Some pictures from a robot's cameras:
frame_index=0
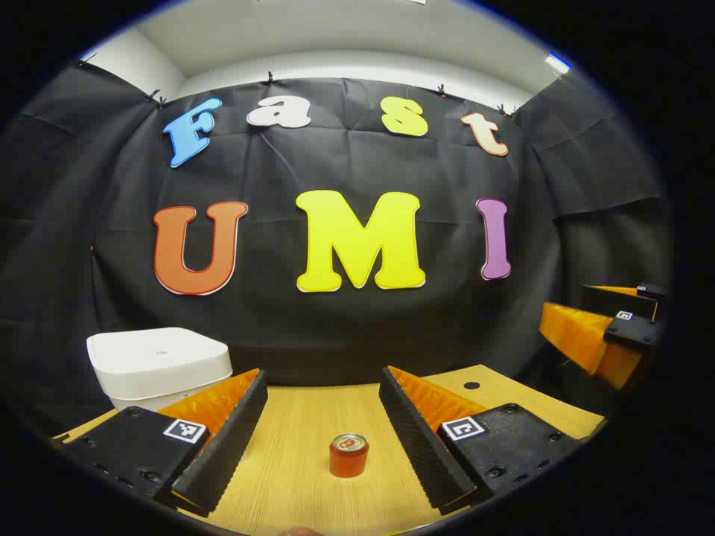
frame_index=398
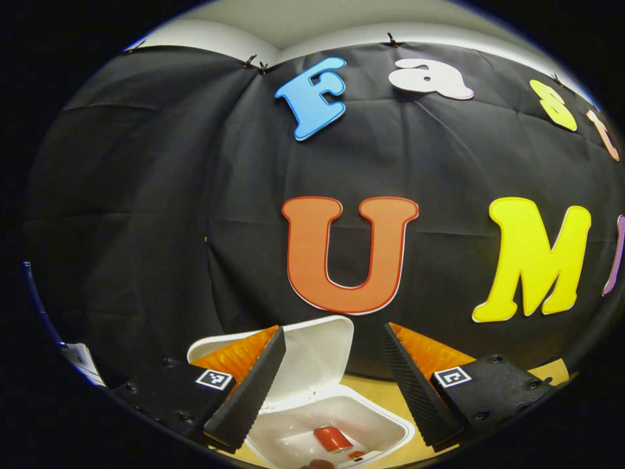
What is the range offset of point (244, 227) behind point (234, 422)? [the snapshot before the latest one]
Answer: 510 mm
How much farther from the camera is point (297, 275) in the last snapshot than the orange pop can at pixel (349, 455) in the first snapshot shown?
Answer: 247 mm
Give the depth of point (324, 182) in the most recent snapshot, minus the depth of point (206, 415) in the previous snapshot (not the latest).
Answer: 392 mm
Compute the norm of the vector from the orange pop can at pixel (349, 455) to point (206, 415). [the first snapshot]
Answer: 301 mm
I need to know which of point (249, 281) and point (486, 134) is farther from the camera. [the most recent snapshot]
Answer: point (249, 281)
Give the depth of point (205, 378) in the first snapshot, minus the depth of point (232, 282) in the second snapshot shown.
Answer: -340 mm
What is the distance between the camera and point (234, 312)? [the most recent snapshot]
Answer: 586 mm
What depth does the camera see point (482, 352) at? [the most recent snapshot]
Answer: 281 mm
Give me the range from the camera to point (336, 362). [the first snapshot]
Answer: 593 mm
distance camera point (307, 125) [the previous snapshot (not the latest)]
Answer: 644 mm
